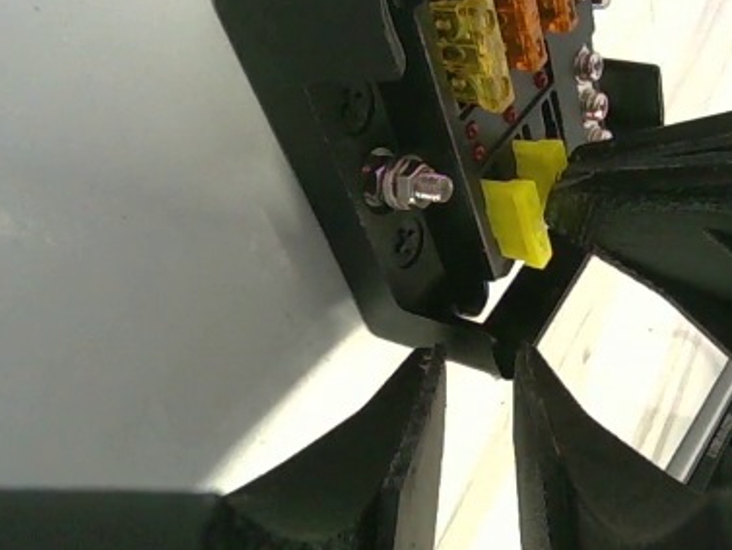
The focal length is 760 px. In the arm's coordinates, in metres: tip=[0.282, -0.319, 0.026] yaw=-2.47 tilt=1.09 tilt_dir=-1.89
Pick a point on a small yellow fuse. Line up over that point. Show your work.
Small yellow fuse: pixel (466, 26)
Going straight down, the gripper lands at: (445, 355)
Error right in the image ≈ -0.008 m (measured parallel to the ground, though from here the point appears right of the landing spot)
Error up in the image ≈ 0.062 m
Image right, in the arm's axes = (cos(yaw), sin(yaw)) = (cos(-2.47), sin(-2.47)) = (-0.783, -0.622)
Image up, in the arm's axes = (-sin(yaw), cos(yaw)) = (0.622, -0.783)
Move = error right × image right + error up × image up = -0.008 × (-0.783, -0.622) + 0.062 × (0.622, -0.783) = (0.045, -0.044) m
Target = tip + move = (0.282, -0.319) + (0.045, -0.044) = (0.327, -0.363) m
Length of the move = √(0.045² + (-0.044)²) = 0.063 m
Lined up before the move (within 0.02 m)? 0.063 ≥ 0.02, so no
